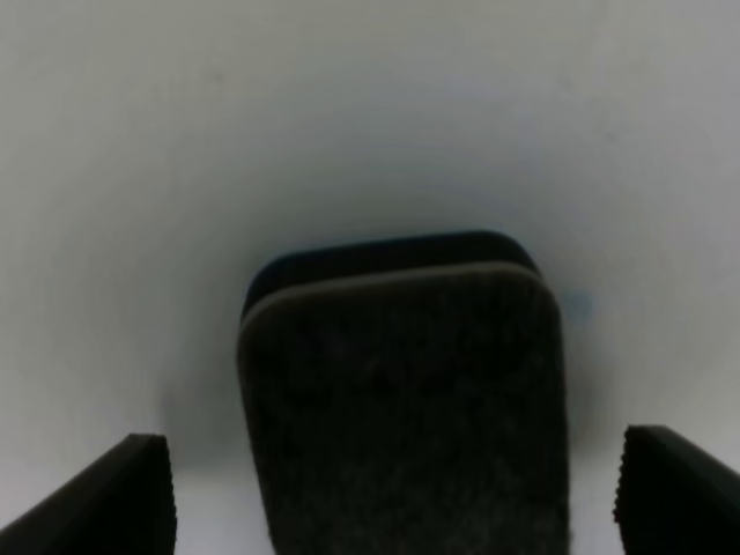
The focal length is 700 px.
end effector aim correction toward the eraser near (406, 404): 0.1 centimeters to the right; 1.6 centimeters up.
